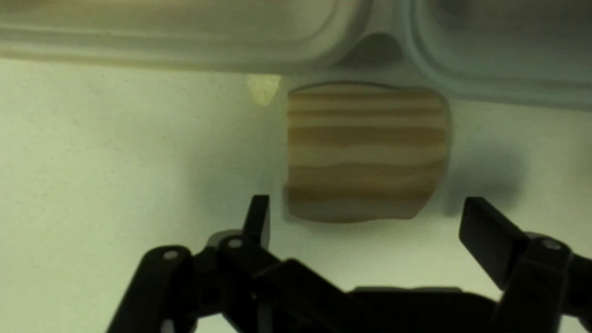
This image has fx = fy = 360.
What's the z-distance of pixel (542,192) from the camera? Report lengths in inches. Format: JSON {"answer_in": 6.6}
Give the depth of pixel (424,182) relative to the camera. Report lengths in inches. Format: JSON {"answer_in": 6.3}
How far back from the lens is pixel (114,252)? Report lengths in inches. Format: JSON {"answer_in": 7.0}
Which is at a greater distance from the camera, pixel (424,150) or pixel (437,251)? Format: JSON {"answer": "pixel (437,251)"}
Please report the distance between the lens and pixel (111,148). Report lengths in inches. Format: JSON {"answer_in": 6.2}
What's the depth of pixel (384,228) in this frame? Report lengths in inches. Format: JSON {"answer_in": 6.9}
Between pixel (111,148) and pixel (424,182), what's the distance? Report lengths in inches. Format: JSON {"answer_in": 5.5}
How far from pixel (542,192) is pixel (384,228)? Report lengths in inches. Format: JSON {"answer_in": 3.0}
